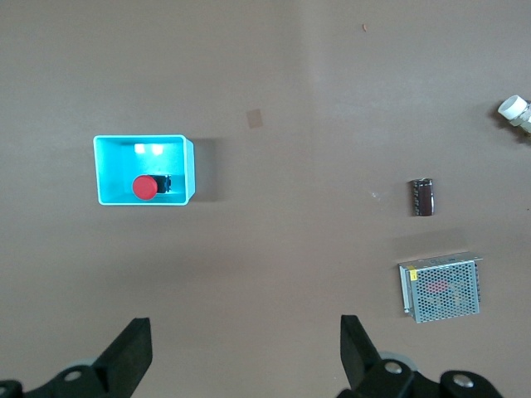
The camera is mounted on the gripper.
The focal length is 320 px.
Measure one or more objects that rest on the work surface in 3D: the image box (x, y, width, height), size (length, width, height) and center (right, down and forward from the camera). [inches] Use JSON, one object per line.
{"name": "black cylindrical capacitor", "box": [412, 178, 22, 38], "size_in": [2.3, 1.1, 1.1], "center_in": [10.4, -0.2, 21.3]}
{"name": "metal power supply", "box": [398, 252, 84, 71], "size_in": [5.0, 4.1, 1.5], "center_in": [11.9, 6.0, 21.9]}

